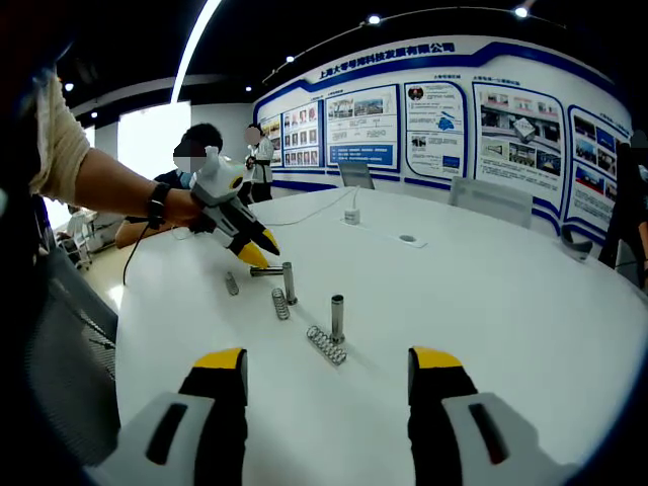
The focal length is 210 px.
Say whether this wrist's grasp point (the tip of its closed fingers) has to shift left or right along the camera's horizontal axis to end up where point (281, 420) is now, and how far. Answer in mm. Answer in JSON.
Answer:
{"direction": "left", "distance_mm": 41}

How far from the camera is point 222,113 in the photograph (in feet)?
11.354

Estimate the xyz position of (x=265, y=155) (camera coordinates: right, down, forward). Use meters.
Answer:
(-0.789, -1.210, 2.447)

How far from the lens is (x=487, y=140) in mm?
1315

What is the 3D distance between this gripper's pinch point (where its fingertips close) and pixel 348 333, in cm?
10.4

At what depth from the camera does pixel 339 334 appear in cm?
20.8

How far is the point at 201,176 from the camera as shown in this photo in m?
0.250

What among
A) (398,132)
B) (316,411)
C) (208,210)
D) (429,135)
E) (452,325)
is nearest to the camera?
(316,411)

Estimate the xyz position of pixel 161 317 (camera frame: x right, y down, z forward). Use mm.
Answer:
(-240, 97, 227)

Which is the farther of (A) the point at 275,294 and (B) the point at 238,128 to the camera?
(B) the point at 238,128

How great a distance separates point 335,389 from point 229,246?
22.6cm

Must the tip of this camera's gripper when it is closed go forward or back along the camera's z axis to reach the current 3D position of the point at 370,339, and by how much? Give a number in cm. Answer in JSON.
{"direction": "forward", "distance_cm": 8.8}

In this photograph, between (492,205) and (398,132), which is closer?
(492,205)

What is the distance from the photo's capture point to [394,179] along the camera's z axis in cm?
222.8

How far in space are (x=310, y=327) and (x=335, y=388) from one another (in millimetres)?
79

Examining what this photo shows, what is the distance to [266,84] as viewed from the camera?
10.785 feet

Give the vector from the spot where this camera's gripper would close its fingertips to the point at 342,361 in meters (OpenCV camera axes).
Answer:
(0.010, 0.046, 0.060)

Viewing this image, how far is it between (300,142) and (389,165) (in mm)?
1685

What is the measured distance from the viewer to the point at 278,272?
1.135 ft

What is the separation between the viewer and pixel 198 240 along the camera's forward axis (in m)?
0.505

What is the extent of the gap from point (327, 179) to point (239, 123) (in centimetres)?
275.4

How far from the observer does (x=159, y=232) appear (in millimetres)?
598

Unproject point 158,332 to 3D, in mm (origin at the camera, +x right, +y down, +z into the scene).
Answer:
(-223, 108, 200)

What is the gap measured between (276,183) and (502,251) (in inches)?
161.09

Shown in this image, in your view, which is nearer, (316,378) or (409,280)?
(316,378)

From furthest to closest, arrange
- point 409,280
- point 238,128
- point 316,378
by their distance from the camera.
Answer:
point 238,128 > point 409,280 > point 316,378

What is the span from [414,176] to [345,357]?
2.232 meters
